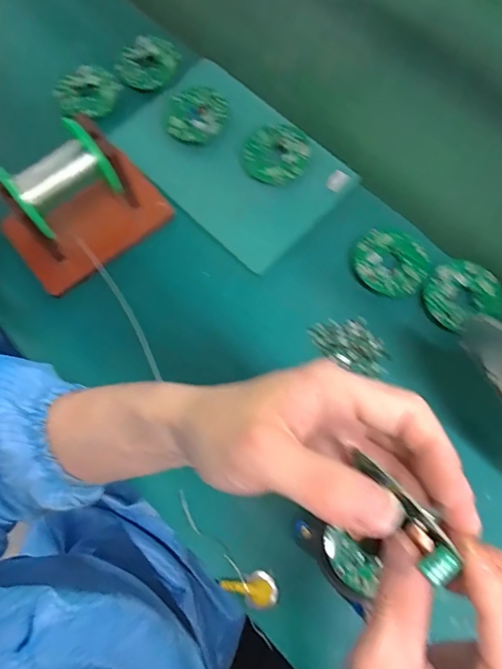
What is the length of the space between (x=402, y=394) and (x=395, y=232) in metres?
0.267

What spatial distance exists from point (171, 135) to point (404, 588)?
423mm

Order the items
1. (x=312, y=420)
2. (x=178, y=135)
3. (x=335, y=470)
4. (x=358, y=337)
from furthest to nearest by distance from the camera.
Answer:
(x=178, y=135), (x=358, y=337), (x=312, y=420), (x=335, y=470)

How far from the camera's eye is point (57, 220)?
405mm

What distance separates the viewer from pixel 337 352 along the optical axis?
0.407 meters

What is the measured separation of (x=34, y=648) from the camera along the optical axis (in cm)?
25.7

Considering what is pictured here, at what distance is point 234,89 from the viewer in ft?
1.533

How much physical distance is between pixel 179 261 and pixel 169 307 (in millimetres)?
44

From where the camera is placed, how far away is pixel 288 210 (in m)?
0.441

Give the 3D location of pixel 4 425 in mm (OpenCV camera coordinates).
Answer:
(-142, 52, 264)

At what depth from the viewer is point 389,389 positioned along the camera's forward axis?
0.200m

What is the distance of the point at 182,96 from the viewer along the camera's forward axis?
464 mm

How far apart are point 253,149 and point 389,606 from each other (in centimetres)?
39.7

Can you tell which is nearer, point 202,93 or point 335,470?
point 335,470

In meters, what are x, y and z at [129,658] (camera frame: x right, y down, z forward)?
(-0.088, 0.236, 0.332)

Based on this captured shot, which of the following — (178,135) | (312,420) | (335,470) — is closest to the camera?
(335,470)

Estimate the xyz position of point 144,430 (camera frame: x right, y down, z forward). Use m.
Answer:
(-0.054, 0.049, 0.232)

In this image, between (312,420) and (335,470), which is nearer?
(335,470)

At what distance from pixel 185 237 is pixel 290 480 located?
0.302m

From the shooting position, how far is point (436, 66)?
508mm

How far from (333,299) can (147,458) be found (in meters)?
0.255

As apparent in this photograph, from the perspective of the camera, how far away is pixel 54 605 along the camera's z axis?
0.262 m

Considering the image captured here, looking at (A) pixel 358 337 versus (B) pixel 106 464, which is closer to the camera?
(B) pixel 106 464
